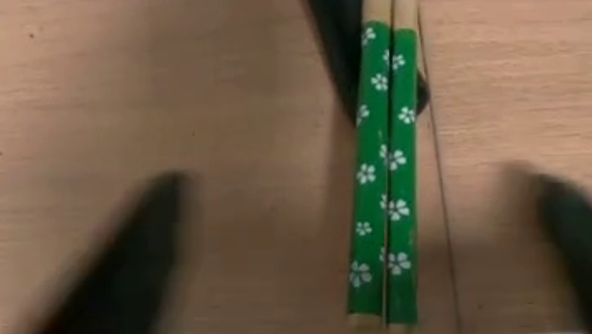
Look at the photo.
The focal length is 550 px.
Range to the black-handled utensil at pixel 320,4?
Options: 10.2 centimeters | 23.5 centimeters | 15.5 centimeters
15.5 centimeters

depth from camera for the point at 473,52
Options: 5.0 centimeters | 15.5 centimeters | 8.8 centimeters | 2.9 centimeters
15.5 centimeters

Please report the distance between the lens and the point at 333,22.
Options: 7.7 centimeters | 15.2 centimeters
15.2 centimeters

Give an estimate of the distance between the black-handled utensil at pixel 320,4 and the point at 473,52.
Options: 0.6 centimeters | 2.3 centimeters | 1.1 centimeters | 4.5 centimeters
4.5 centimeters

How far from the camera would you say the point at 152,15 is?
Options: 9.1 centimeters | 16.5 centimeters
16.5 centimeters

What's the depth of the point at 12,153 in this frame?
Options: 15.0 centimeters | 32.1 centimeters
15.0 centimeters

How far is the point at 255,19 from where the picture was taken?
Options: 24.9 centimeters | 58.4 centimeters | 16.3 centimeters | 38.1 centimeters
16.3 centimeters

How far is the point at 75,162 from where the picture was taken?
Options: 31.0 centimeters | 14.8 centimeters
14.8 centimeters

